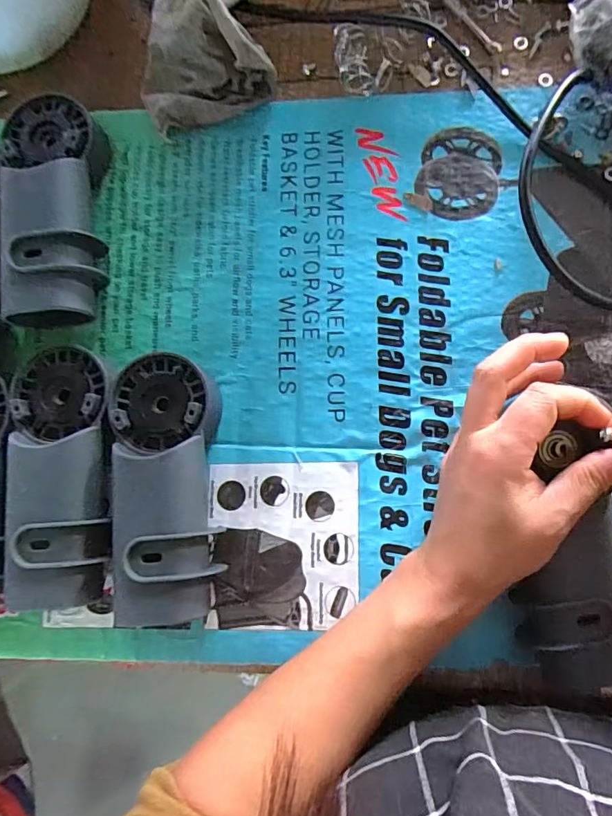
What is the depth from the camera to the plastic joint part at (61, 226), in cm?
32.9
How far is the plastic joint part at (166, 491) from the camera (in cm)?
30.2
